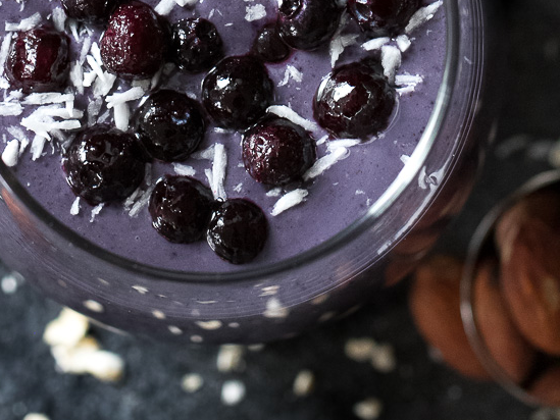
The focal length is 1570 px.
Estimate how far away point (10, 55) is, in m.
0.21
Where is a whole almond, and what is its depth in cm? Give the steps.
Location: (444, 314)
Edge pixels: (427, 260), (464, 375)
Size in pixels = √((464 − 427)² + (375 − 260)²) = 121 px
Physical size ≈ 2.1 cm
Depth = focal length × physical size ÷ size in pixels = 1570 × 2.1 ÷ 121 = 27.2 cm
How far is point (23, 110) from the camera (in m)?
0.21
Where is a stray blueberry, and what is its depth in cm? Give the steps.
Location: (103, 164)
Edge pixels: (63, 157), (143, 172)
Size in pixels = √((143 − 63)² + (172 − 157)²) = 81 px
Physical size ≈ 1.1 cm
Depth = focal length × physical size ÷ size in pixels = 1570 × 1.1 ÷ 81 = 21.3 cm
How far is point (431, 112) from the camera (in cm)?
21.1
